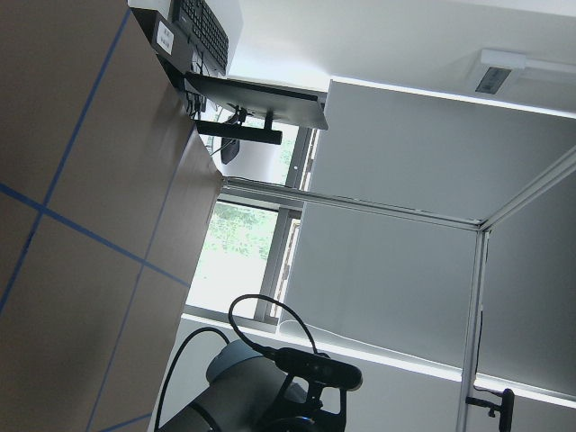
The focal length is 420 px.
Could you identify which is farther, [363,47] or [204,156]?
[363,47]

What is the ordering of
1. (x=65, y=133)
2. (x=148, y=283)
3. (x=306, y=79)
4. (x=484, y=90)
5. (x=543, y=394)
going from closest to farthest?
(x=65, y=133) → (x=148, y=283) → (x=543, y=394) → (x=484, y=90) → (x=306, y=79)

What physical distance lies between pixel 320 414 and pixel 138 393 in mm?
898

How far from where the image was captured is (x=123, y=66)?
775mm

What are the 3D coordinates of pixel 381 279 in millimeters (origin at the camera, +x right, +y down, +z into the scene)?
(567, 376, 2547)

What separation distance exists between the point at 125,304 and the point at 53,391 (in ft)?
0.80

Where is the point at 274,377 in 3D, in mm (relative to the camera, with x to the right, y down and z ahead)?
(-17, 197, 514)

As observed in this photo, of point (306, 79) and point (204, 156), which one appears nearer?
point (204, 156)

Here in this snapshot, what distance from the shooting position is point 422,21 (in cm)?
219.4

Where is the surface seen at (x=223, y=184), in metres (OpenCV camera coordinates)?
(-0.230, -0.117, 1.492)

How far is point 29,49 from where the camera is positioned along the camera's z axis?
21.86 inches

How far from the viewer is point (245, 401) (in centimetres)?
48.9

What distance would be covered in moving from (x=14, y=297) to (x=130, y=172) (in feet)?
1.11

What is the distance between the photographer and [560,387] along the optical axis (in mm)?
2316

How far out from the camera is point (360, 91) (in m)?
2.86

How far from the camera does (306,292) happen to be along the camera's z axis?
8.432 feet

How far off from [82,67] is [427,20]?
201.1cm

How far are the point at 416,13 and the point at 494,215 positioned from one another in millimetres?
1381

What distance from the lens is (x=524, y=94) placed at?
2.62 meters

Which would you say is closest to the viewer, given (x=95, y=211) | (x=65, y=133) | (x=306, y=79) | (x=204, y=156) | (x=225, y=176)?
(x=65, y=133)

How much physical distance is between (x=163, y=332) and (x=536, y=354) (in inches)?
84.81

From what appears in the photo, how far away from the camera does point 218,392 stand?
19.71 inches

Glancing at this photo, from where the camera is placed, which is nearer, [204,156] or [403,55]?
[204,156]
